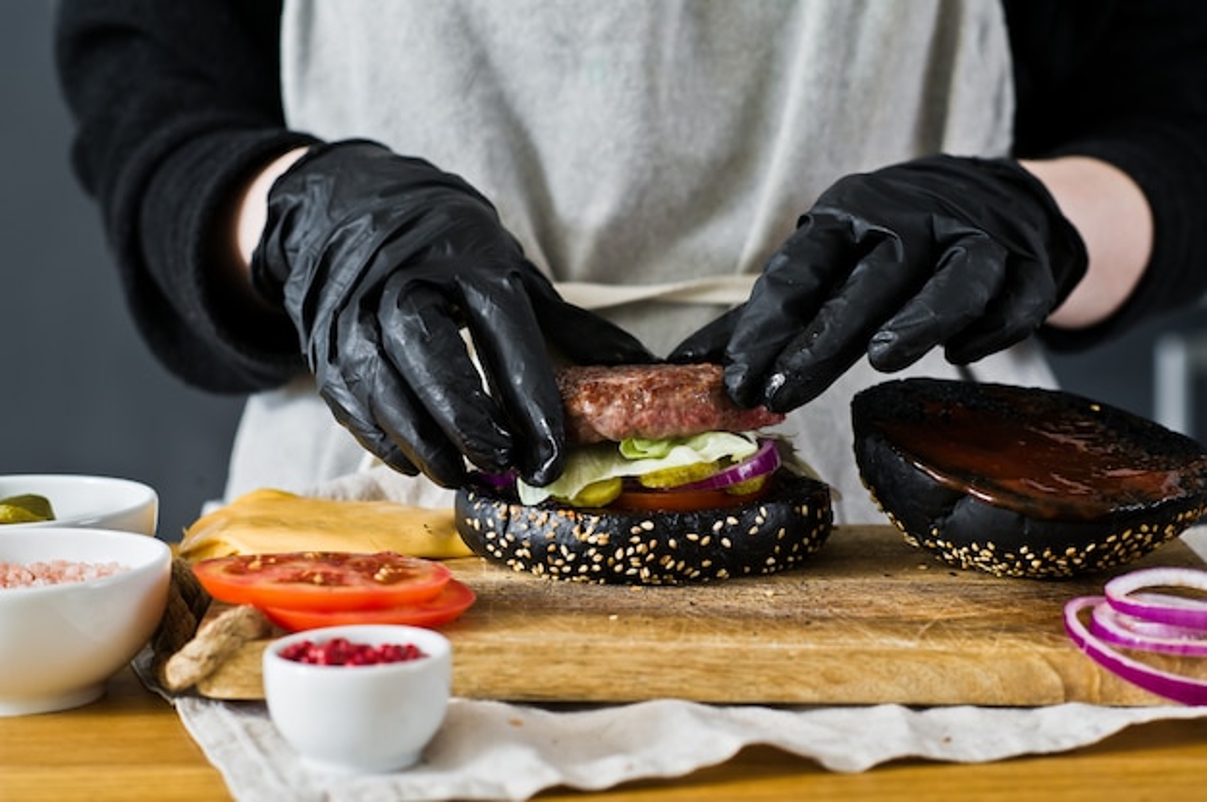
Q: ok so the black latex glove at (899,280) and the small white bowl at (359,698), which one is further away from the camera in this shot
A: the black latex glove
Q: So how far away from us is the yellow cheese slice at (319,529) in this picture? Round it.
A: 29in
Q: Estimate how far the small white bowl at (359,698) lies from the burger assembly at (652,488) in the physical scene. Round it.
A: 7in
Q: Tell me the distance between the camera and the burger assembly at (652,488). Round it.
A: 28in
Q: Tell me if pixel (658,157) is farther away than pixel (710,687). Return a boolean.
A: true
Q: Measure how far the black burger bun at (648,534) and the black latex glove at (899,280) are from each other. Round it.
A: 4in
